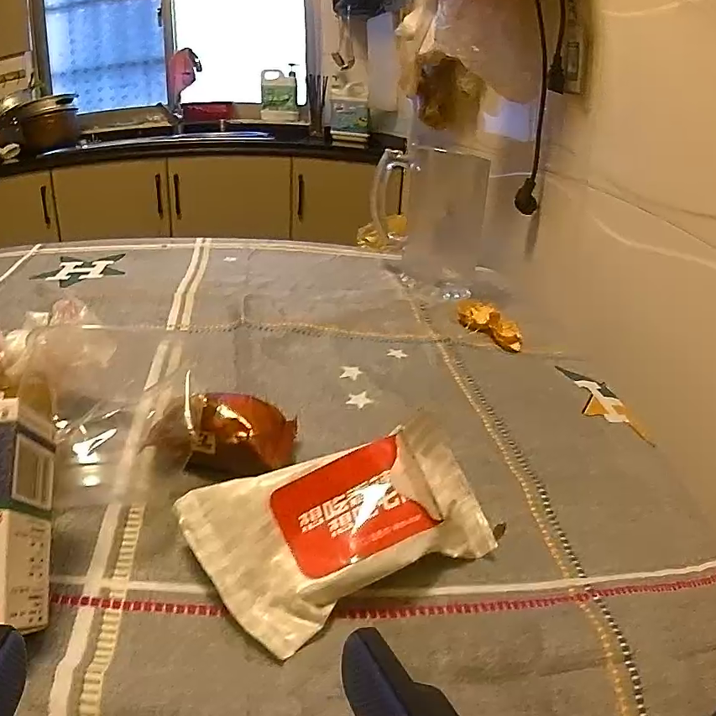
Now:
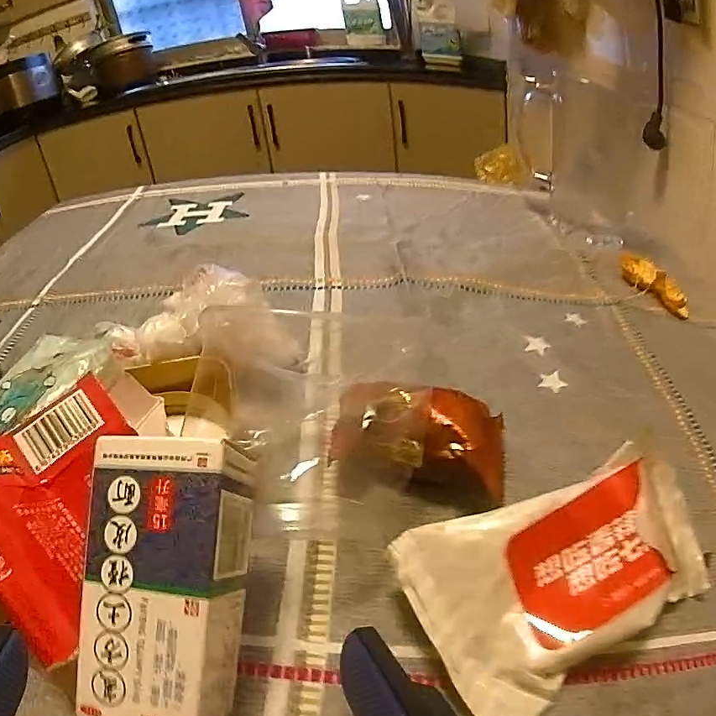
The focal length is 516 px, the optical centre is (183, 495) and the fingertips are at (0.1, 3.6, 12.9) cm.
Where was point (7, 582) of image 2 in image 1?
out of view
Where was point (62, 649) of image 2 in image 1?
out of view
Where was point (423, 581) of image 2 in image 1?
[201, 527]
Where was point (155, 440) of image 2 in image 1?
out of view
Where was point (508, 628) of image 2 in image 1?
[278, 566]
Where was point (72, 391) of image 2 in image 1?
out of view
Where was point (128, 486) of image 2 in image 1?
out of view
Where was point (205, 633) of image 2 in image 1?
[7, 536]
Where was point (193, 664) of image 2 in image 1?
[0, 560]
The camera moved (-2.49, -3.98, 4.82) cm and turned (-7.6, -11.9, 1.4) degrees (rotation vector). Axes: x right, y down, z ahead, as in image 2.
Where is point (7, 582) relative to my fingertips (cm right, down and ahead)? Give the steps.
Same point in image 1: out of view, so can't triangulate
Depth ≈ 13.9 cm
Right of the camera ≈ -5.0 cm
Down from the camera ≈ 2.5 cm
Offset = (right, down, depth) − fingertips = (-5.0, 2.5, 13.9) − (0.1, 3.6, 12.9) = (-5.1, -1.1, 1.0) cm
Between the fingers? no
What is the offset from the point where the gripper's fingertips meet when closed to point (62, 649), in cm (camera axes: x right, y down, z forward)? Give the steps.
Same point in image 1: out of view, so can't triangulate
Depth ≈ 13.4 cm
Right of the camera ≈ -3.3 cm
Down from the camera ≈ 4.2 cm
Offset = (right, down, depth) − fingertips = (-3.3, 4.2, 13.4) − (0.1, 3.6, 12.9) = (-3.4, 0.6, 0.5) cm
Between the fingers? maybe
